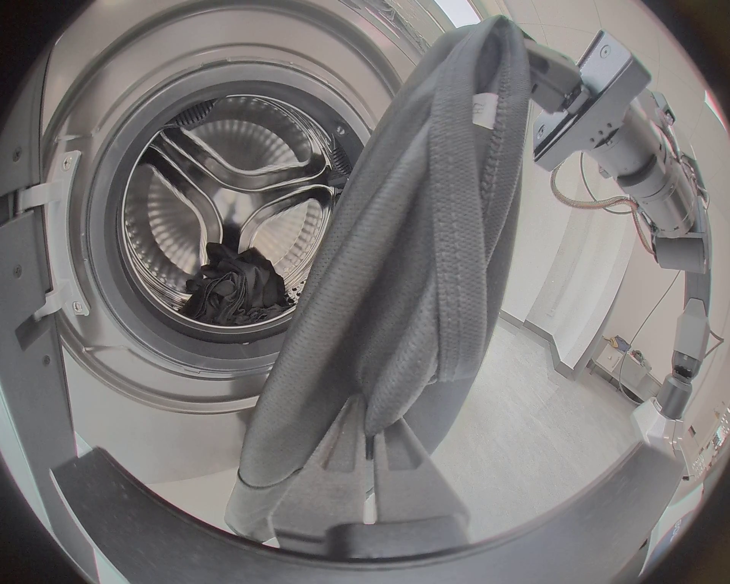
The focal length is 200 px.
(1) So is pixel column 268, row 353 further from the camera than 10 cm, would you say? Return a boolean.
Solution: True
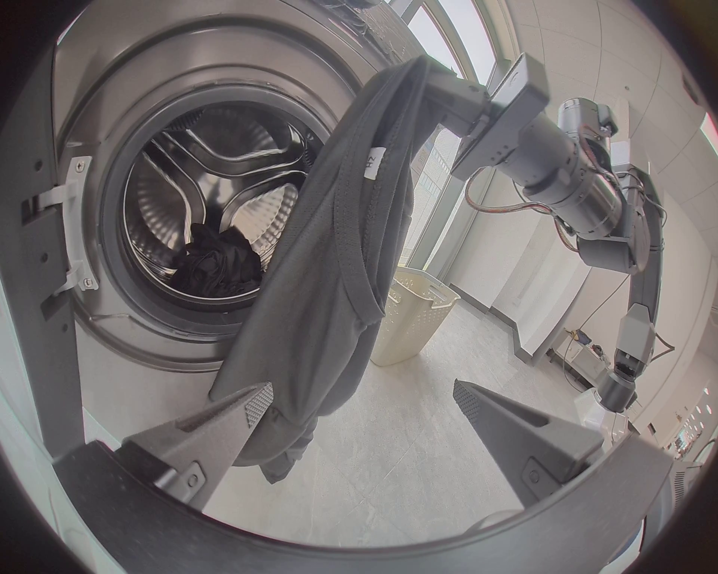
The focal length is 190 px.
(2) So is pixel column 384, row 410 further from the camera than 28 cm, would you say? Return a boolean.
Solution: True
